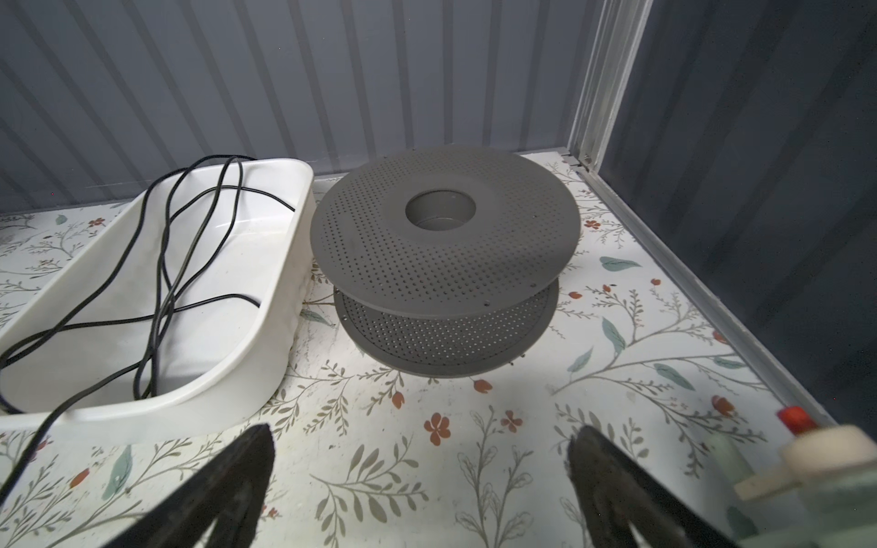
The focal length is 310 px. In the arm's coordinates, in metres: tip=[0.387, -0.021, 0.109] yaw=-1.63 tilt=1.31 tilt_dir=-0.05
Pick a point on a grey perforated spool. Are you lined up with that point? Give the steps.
Grey perforated spool: at (446, 256)
Where the gripper would land if it went straight down: (429, 521)
Offset right in the image ~ 0.017 m
Offset up in the image ~ 0.121 m
Image right, in the arm's axes = (cos(yaw), sin(yaw)) = (cos(-1.63), sin(-1.63)) = (-0.059, -0.998)
Image up, in the arm's axes = (-sin(yaw), cos(yaw)) = (0.998, -0.059)
Move = offset right * image right + offset up * image up = 0.017 * (-0.059, -0.998) + 0.121 * (0.998, -0.059) = (0.120, -0.024) m
Goal = tip + move = (0.387, -0.021) + (0.120, -0.024) = (0.507, -0.045) m
Distance to move = sqrt(0.120**2 + (-0.024)**2) = 0.122 m
Lined up (within 0.02 m)? 0.122 >= 0.02, so no
